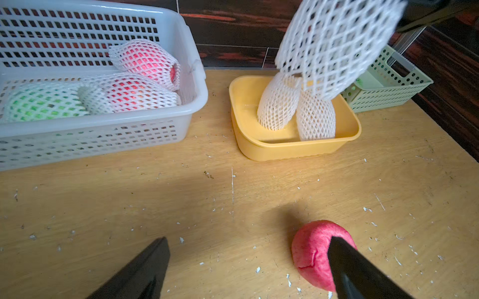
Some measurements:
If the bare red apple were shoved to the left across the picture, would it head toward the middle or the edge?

the middle

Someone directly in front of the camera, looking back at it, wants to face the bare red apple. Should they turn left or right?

left

